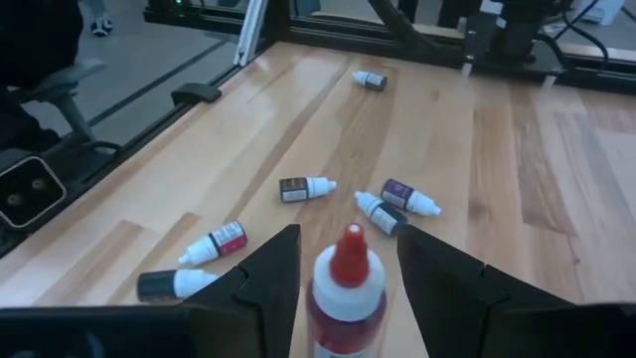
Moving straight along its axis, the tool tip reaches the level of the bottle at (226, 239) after 10 centimetres.
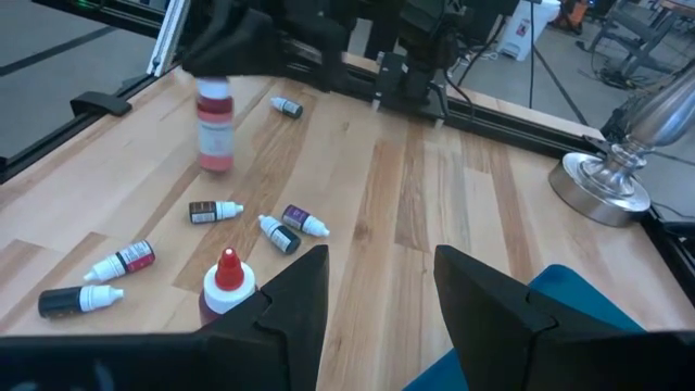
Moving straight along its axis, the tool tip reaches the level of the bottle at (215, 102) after 24 centimetres.
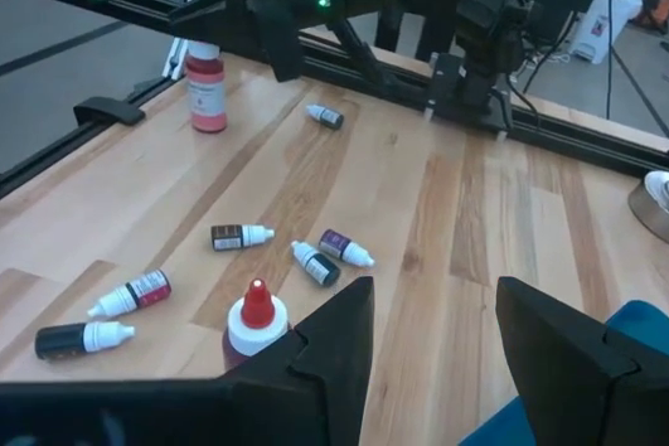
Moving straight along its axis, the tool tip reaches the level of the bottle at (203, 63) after 32 centimetres.
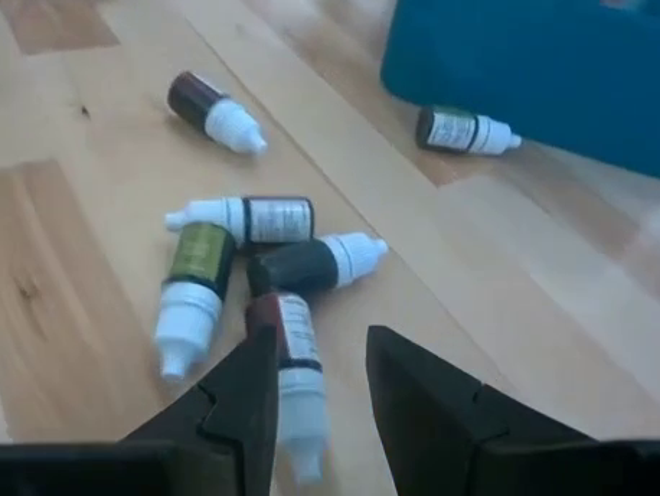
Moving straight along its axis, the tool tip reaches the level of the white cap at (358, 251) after 5 centimetres.
